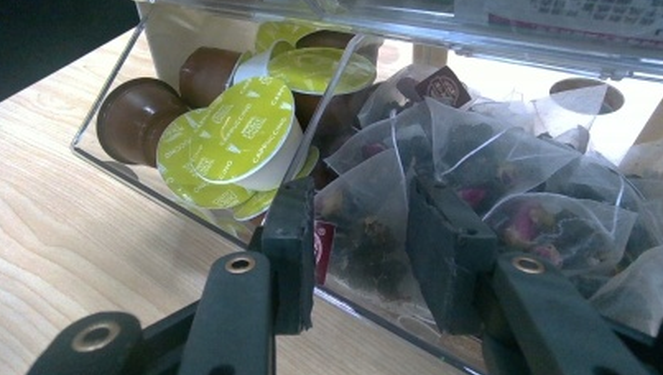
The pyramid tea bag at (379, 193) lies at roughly 5in from the camera.
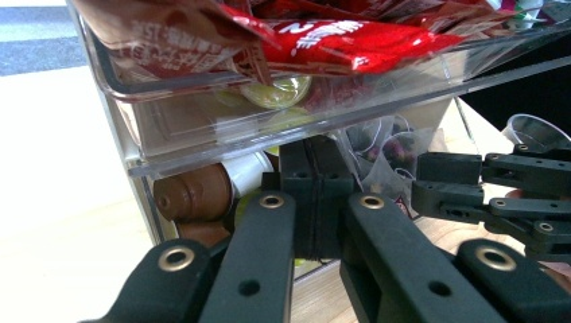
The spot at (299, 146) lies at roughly 4in from the camera.
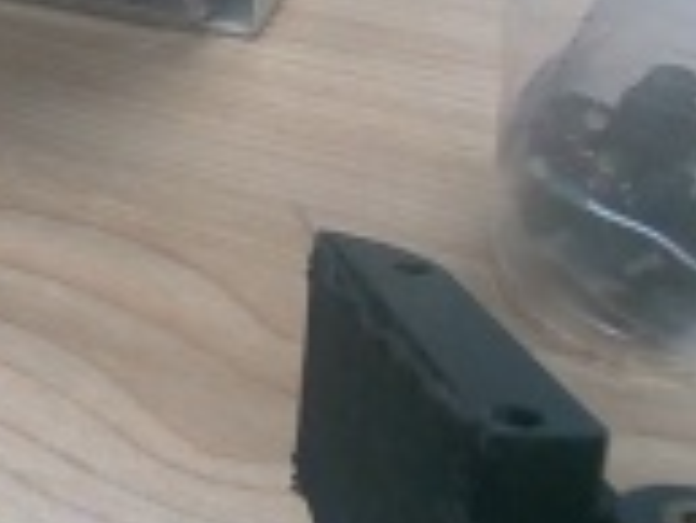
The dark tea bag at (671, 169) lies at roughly 7in from the camera.
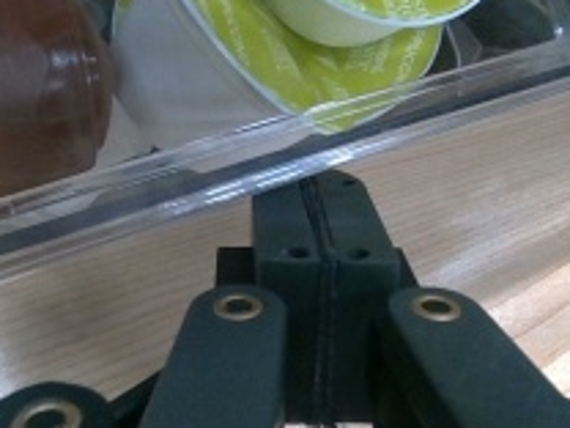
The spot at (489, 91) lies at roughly 4in from the camera.
